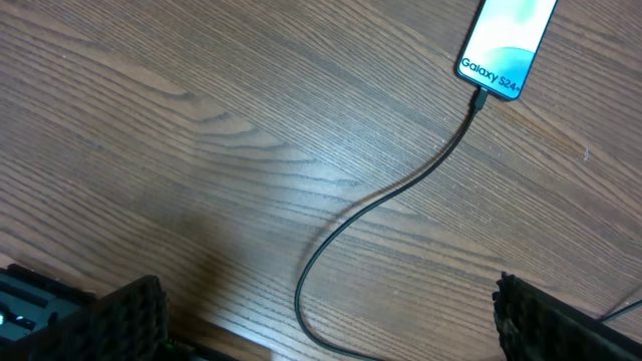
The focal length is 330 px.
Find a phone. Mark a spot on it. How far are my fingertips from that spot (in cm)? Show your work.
Where the fingertips would meet: at (318, 296), depth ≈ 9.5 cm
Phone: at (505, 39), depth ≈ 33.6 cm
Ahead = object depth - fingertip depth = 33.6 - 9.5 = 24.1 cm
Right of the fingertips ≈ 19.2 cm
Down from the fingertips ≈ -18.1 cm
Straight-line distance = √(ahead² + right² + down²) = √(24.1² + 19.2² + (-18.1)²) = 35.7 cm
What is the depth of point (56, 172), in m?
0.288
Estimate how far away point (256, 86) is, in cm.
31.1
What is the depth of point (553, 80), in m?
0.353
